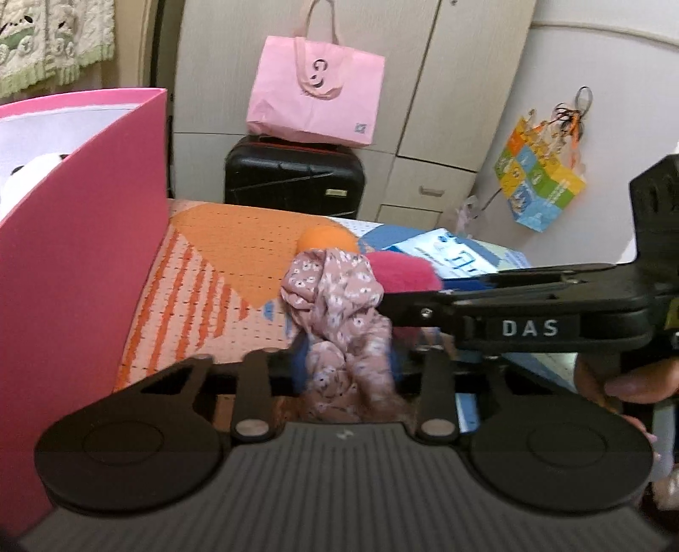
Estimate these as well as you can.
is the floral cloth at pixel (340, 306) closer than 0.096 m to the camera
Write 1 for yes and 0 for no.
0

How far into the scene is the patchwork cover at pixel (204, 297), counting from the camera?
0.182 m.

